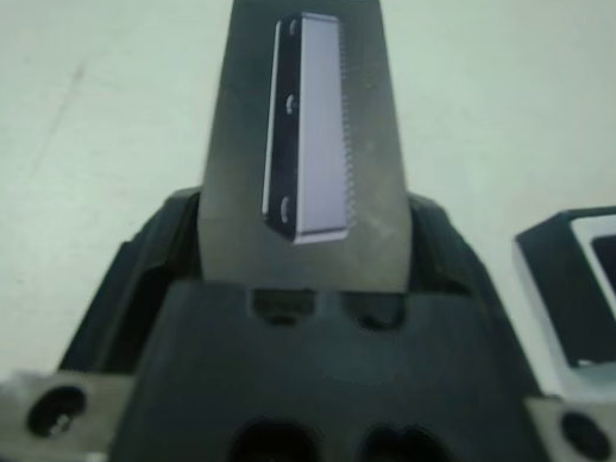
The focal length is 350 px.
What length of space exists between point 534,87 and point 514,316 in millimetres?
118

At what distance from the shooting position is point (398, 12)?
6.78 inches

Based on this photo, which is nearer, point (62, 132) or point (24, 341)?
point (24, 341)

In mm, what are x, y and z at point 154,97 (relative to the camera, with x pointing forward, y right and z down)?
(123, -55, -48)

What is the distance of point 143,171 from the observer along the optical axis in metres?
0.112

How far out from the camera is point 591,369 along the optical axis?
0.392ft

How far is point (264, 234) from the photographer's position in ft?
0.291

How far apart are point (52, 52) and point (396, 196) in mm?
130

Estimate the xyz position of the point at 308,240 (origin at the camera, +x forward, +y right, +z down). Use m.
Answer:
(0.088, 0.000, 0.002)

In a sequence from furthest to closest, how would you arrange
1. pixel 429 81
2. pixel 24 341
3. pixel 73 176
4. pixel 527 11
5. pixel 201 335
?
1. pixel 527 11
2. pixel 429 81
3. pixel 73 176
4. pixel 24 341
5. pixel 201 335

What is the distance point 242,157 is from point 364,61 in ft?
0.174

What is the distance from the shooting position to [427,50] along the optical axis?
0.166 metres

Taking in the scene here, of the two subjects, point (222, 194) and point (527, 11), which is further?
point (527, 11)

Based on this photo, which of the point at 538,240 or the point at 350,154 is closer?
the point at 350,154

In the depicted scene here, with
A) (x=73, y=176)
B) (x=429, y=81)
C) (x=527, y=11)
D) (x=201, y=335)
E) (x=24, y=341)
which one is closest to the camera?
(x=201, y=335)

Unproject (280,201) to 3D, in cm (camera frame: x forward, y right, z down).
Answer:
(9.2, -0.7, -0.8)

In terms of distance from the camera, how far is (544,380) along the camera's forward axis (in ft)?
0.374

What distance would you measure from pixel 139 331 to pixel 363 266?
0.166 feet

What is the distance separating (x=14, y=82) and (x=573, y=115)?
233mm

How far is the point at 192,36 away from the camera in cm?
13.8

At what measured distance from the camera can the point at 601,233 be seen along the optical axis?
116 mm

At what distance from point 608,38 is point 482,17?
87 mm

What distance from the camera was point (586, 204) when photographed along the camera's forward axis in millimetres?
148
